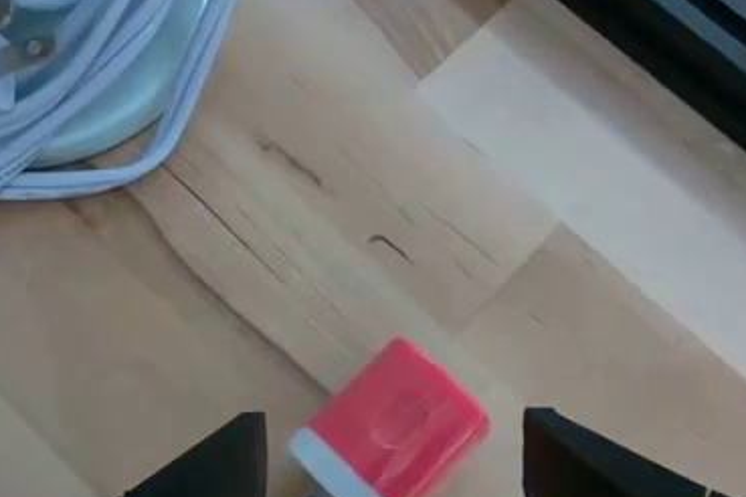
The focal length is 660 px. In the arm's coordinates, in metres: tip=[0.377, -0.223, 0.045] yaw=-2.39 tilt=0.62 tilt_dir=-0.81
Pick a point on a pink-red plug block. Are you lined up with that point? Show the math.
Pink-red plug block: pixel (391, 439)
Going straight down, the gripper lands at: (400, 455)
Offset right in the picture ≈ -0.002 m
Offset up in the picture ≈ 0.003 m
Picture right, in the arm's axes = (cos(yaw), sin(yaw)) = (cos(-2.39), sin(-2.39)) = (-0.731, -0.683)
Picture up, in the arm's axes = (-sin(yaw), cos(yaw)) = (0.683, -0.731)
Move = offset right × picture right + offset up × picture up = -0.002 × (-0.731, -0.683) + 0.003 × (0.683, -0.731) = (0.004, -0.001) m
Goal = tip + move = (0.377, -0.223) + (0.004, -0.001) = (0.381, -0.224) m
Distance to move = √(0.004² + (-0.001)²) = 0.004 m
Lined up (within 0.02 m)? 0.004 < 0.02, so yes
